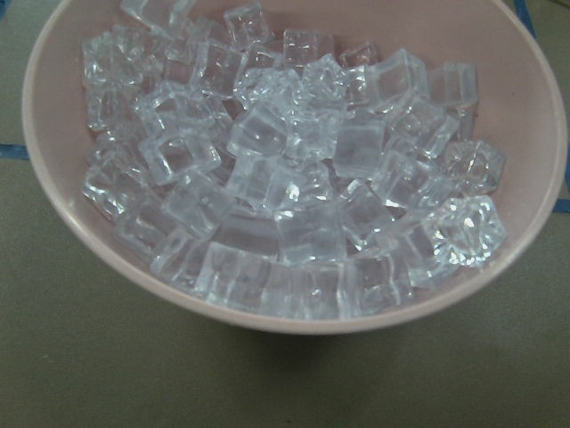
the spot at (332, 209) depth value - 17.5 cm.
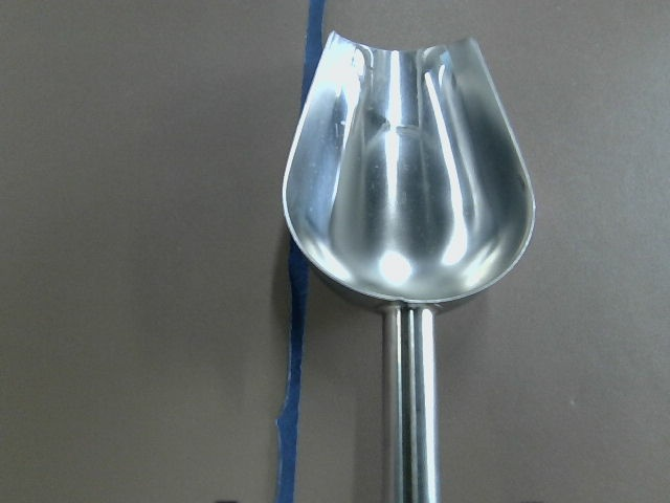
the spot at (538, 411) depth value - 21.2 cm.
